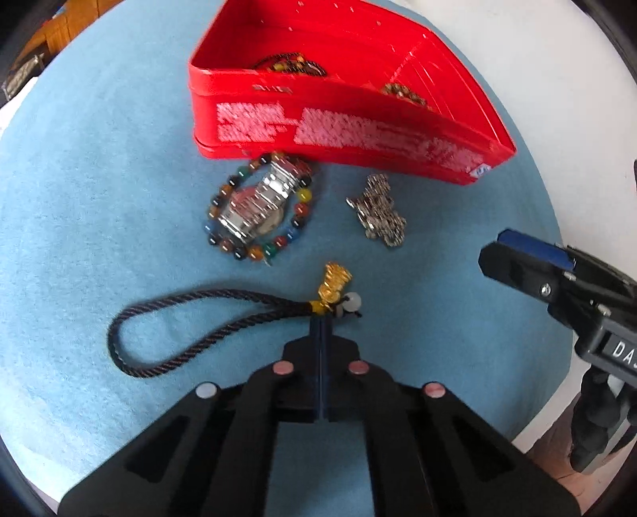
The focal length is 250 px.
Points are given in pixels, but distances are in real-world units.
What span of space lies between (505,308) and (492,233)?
0.08 metres

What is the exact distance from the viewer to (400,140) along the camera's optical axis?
5.70 inches

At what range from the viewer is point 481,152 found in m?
0.15

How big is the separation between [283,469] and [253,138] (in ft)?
0.64

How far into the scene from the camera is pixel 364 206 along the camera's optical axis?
0.506 ft

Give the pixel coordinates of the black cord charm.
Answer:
[207,326]

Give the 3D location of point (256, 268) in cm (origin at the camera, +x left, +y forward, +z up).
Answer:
(3.3, 12.7, -0.4)

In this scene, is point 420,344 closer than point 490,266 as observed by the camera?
No

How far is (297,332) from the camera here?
0.410 feet

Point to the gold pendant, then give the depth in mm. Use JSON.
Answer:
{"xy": [335, 280], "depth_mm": 133}

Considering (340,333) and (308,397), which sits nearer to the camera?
(308,397)

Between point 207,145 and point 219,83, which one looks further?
point 207,145

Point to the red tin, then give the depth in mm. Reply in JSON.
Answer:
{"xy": [342, 127], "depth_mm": 130}

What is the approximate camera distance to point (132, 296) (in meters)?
0.10

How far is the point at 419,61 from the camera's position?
0.768 ft

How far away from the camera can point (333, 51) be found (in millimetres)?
201

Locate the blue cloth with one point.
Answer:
(100, 179)

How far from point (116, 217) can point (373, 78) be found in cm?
26.7

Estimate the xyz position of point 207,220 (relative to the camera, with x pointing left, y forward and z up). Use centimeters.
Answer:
(6.2, 12.4, 2.2)

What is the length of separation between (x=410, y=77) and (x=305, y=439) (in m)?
0.38

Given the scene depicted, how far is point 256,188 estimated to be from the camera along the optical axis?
0.426ft
